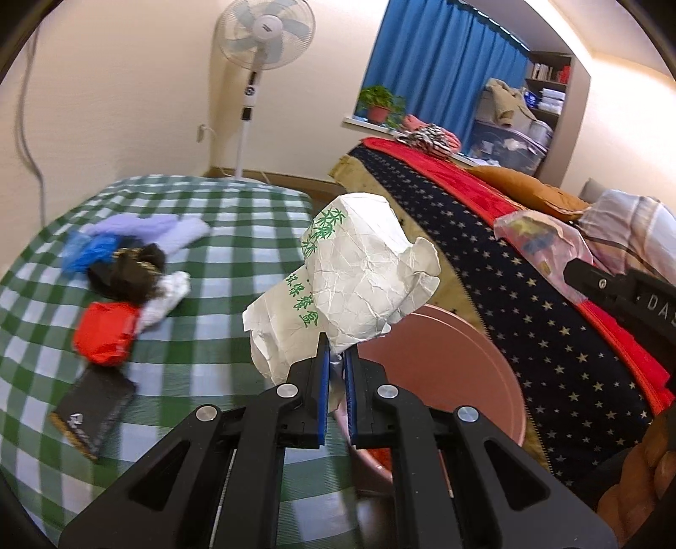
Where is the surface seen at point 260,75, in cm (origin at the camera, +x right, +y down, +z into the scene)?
(-36.9, -95.6, 92.6)

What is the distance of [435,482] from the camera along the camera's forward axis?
42 millimetres

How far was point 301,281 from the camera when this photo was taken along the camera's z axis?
0.16 m

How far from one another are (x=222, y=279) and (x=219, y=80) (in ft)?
4.44

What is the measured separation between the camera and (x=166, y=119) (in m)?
0.61

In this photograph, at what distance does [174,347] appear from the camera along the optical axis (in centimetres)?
19.0

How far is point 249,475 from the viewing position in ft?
0.14

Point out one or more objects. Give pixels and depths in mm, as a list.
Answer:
- pink basin (456, 358): 339 mm

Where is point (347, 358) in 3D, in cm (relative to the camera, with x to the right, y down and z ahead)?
(0.4, 3.4, 10.3)

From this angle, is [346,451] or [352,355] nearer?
[352,355]

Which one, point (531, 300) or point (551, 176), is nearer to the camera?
point (531, 300)

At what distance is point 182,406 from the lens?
5.92 inches

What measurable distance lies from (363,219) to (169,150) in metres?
0.95

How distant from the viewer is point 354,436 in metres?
0.07

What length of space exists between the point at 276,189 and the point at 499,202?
45.4 cm

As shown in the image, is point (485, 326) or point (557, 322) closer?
point (557, 322)

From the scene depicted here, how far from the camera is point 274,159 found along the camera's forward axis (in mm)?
1398

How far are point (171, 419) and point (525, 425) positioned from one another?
14.58 inches
